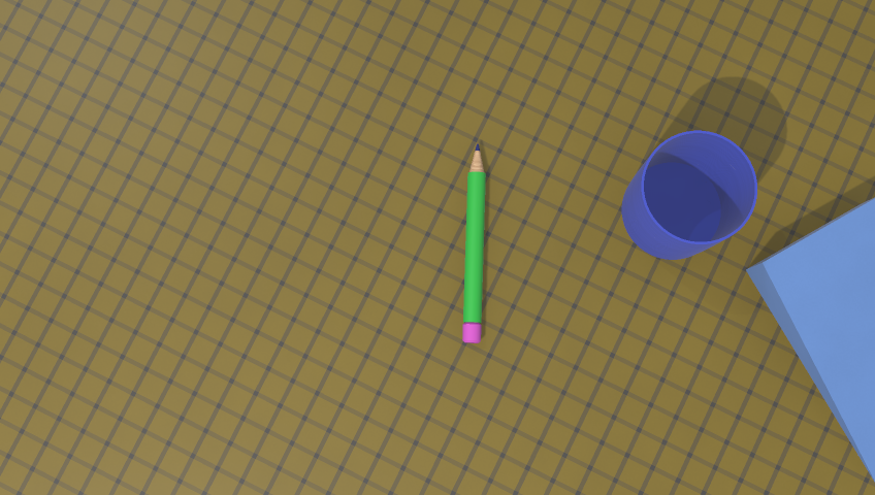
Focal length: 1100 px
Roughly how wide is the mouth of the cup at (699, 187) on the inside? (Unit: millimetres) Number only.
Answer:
46
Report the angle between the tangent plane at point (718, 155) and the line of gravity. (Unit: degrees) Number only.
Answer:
0
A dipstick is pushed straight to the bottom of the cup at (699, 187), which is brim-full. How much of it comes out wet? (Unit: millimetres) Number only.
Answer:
56
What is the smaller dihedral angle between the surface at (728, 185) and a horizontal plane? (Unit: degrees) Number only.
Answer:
89
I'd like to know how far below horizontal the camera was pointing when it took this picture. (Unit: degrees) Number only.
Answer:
82
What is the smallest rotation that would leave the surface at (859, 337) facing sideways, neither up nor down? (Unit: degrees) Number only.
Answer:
76
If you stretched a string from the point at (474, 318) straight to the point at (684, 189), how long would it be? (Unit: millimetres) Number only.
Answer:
116
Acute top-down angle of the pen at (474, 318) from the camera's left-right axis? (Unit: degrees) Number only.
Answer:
88
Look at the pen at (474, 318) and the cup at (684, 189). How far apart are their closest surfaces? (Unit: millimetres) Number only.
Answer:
64
